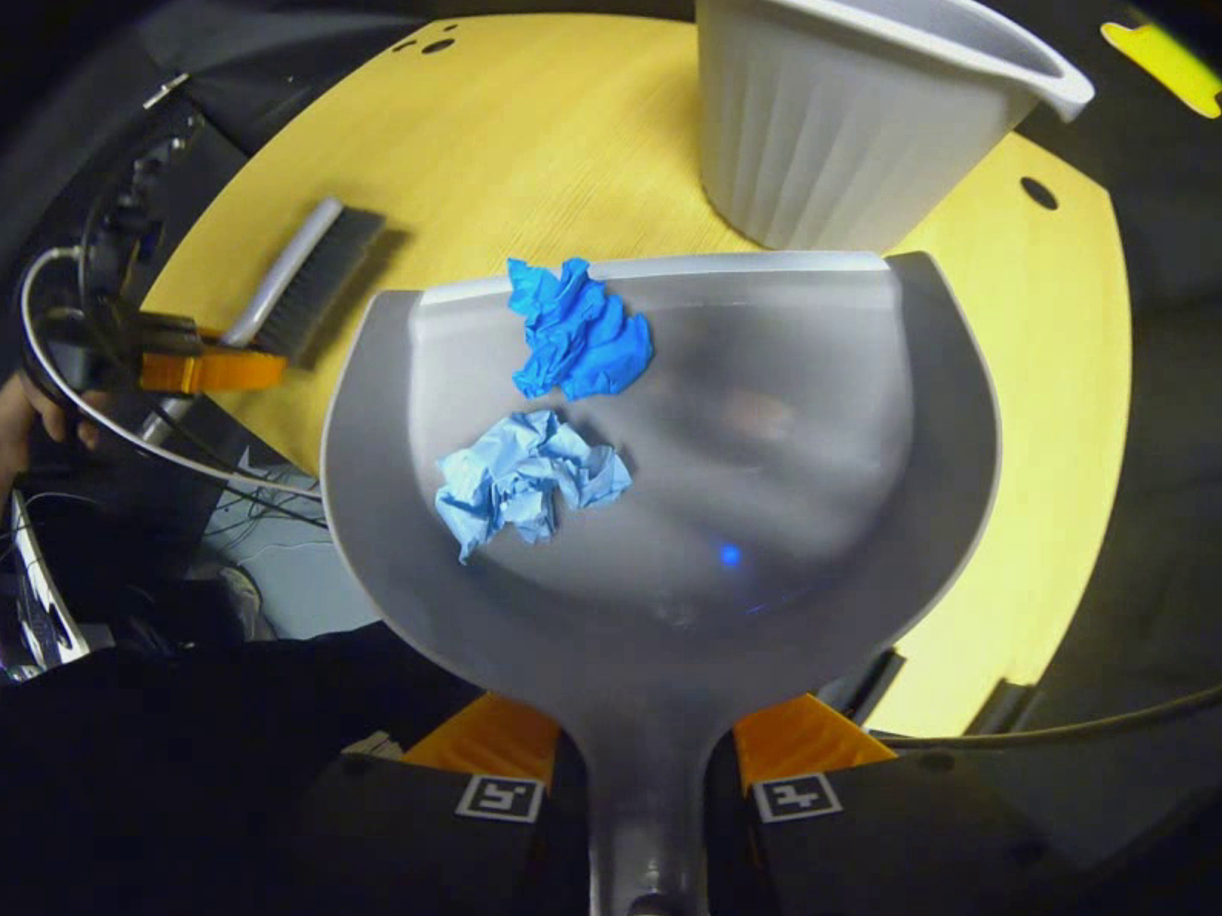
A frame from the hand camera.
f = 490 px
Input: From the camera's view, which side of the grey dustpan should I push, right or left, to slide it away from the light blue wad at <521, 474>?
Output: Left
Input: If you listed the objects in the order a Hebrew reader scans a line, which comes last, the light blue wad at <521, 474> or the grey dustpan?
Output: The light blue wad
